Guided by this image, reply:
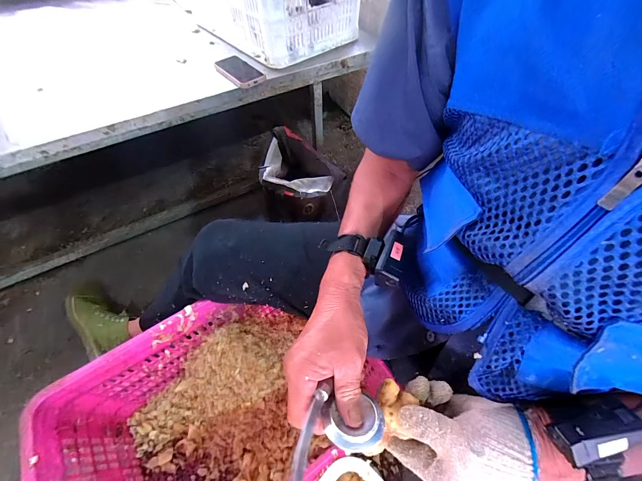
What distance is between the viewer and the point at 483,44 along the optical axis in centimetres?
21.3

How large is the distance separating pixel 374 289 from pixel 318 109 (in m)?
0.680

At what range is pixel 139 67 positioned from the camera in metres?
1.135

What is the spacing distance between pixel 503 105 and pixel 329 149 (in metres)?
0.976

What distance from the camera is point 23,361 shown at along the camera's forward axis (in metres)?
0.730

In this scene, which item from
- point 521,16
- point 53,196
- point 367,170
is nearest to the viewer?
point 521,16

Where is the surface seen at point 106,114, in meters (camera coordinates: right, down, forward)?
(-0.965, -0.567, 1.284)

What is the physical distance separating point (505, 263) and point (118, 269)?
3.298 feet

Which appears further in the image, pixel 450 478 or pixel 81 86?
pixel 81 86

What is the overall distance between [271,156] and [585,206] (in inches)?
29.50

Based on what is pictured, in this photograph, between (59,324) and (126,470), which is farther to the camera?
(59,324)

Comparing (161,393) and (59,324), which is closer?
(161,393)

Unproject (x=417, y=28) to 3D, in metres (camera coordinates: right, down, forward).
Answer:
(0.090, -0.199, 0.268)

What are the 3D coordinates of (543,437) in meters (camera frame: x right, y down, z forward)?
(0.214, 0.190, 0.274)

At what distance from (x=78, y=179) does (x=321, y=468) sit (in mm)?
1181

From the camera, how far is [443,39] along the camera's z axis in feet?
0.797

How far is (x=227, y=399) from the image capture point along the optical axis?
24.36 inches

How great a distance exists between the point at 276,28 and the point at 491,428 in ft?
2.839

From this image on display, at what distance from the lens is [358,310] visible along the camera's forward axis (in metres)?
0.321

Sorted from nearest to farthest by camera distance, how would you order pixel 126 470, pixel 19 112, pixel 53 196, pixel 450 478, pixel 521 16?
pixel 521 16
pixel 450 478
pixel 126 470
pixel 53 196
pixel 19 112

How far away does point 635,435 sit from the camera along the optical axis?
23.8 centimetres

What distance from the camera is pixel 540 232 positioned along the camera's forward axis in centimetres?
19.8

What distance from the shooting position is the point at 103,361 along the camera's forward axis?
0.484 m
